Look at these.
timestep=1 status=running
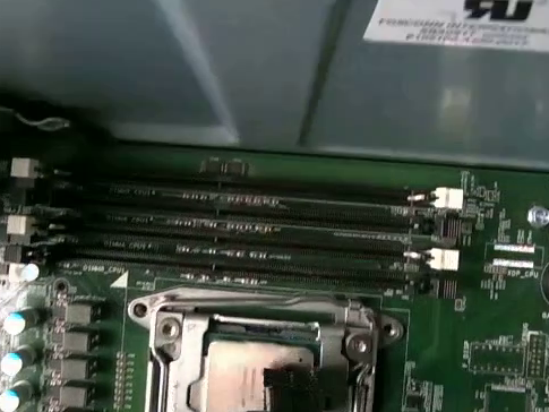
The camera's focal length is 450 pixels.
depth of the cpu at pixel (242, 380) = 6.3 in
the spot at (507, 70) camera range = 3.0 in
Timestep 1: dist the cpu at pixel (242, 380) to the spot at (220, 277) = 1.5 in
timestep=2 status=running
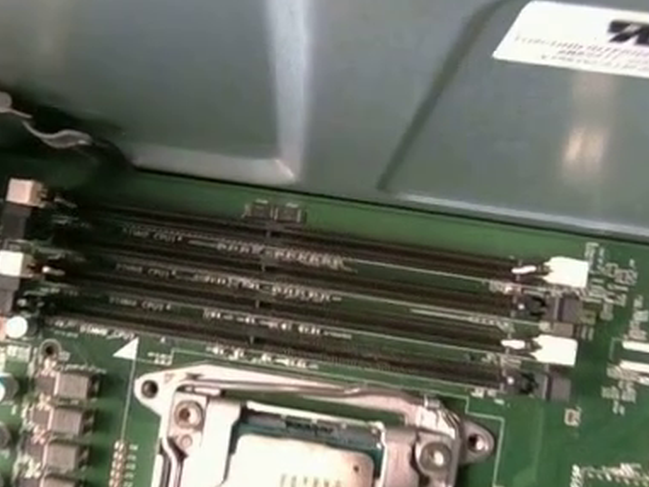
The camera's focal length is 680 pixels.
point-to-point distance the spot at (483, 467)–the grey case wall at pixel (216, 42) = 5.5 in
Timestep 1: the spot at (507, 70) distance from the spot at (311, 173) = 3.7 in
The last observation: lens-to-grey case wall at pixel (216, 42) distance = 4.4 in
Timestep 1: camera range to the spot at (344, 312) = 6.5 in
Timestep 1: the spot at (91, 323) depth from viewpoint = 6.6 in
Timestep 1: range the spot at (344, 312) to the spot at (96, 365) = 3.8 in
